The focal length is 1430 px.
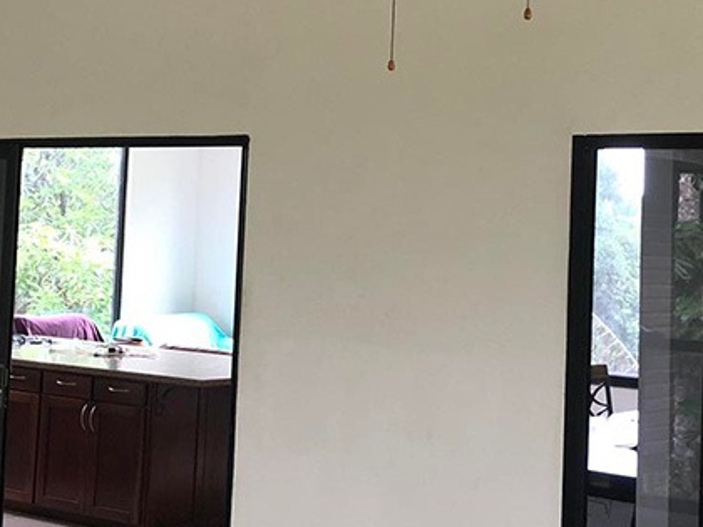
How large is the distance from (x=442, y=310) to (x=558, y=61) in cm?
88

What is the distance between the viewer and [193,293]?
11.0 meters

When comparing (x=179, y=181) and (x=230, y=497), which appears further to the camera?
(x=179, y=181)

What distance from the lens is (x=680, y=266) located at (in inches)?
168

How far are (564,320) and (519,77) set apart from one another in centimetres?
77

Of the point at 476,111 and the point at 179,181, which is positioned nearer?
the point at 476,111

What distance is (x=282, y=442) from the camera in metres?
5.05

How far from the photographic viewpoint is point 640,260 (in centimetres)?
434

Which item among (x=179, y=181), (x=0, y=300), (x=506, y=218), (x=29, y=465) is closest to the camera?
(x=506, y=218)

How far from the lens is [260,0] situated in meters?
5.11

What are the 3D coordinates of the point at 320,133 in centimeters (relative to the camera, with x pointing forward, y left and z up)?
(497, 11, 45)

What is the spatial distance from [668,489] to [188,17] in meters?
2.41

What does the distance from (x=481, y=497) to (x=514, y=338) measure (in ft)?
1.67

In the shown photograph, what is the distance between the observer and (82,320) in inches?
380

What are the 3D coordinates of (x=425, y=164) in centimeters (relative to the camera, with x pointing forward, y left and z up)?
(472, -24, 33)

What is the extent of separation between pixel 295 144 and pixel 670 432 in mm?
1618

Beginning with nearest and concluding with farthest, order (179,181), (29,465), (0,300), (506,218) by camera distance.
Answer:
(506,218)
(0,300)
(29,465)
(179,181)

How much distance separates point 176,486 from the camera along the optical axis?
790 centimetres

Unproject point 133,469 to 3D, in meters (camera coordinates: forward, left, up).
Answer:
(7.77, 1.18, -1.10)

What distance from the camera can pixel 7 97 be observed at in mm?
5832

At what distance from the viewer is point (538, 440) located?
447 cm

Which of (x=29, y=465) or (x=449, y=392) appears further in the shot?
(x=29, y=465)

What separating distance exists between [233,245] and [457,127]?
6743 mm
